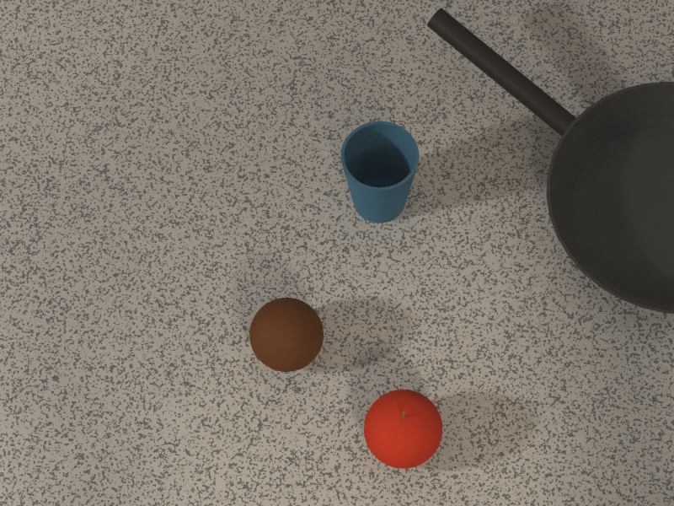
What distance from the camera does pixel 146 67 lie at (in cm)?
182.3

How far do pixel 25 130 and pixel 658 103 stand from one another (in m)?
0.61

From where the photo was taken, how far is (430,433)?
5.250ft

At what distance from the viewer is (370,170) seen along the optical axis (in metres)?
1.75

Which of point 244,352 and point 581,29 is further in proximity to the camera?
point 581,29

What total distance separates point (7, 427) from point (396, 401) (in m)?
0.35

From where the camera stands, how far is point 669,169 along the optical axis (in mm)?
1760

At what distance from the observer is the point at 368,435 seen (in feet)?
5.28

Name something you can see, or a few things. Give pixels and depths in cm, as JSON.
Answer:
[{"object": "ball", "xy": [286, 334], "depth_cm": 163.0}]

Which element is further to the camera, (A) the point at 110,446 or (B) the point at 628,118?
(B) the point at 628,118

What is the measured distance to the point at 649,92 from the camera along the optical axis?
1757 mm

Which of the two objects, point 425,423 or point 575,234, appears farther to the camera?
point 575,234

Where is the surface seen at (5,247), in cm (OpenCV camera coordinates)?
(-31.2, -0.5, 174.2)

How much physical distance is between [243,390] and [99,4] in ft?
1.45

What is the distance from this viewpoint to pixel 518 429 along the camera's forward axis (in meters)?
1.66

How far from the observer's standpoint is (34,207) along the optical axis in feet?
5.77

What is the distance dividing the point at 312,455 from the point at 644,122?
457 mm

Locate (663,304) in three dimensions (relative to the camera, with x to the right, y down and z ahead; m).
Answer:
(0.299, 0.047, 1.696)
